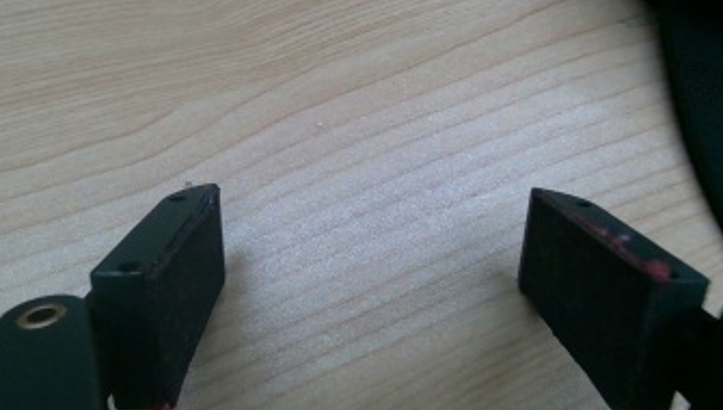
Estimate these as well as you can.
- point (393,363) or point (510,85) in front: Point (393,363)
- point (426,294) or point (635,111) farther away: Point (635,111)
- point (374,223) camera depth: 11.6cm
